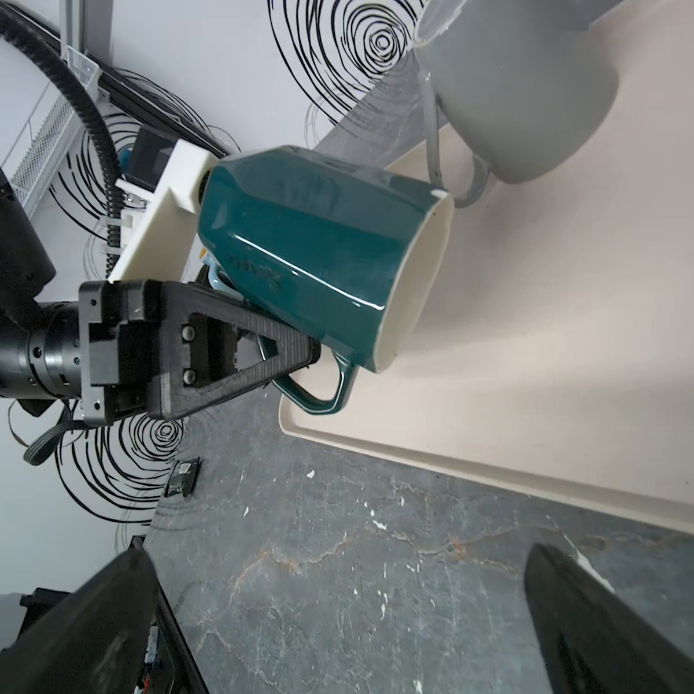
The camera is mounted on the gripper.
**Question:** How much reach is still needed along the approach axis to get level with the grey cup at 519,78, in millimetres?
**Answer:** 181 millimetres

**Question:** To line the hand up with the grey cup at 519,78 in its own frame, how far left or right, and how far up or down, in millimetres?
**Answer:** 93 millimetres to the right, then 115 millimetres up

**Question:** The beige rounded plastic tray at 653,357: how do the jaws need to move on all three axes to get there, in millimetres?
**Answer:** 129 millimetres to the right, then 12 millimetres up, then 80 millimetres forward

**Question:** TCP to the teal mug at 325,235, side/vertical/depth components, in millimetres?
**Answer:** 7 millimetres to the left, then 55 millimetres up, then 96 millimetres forward

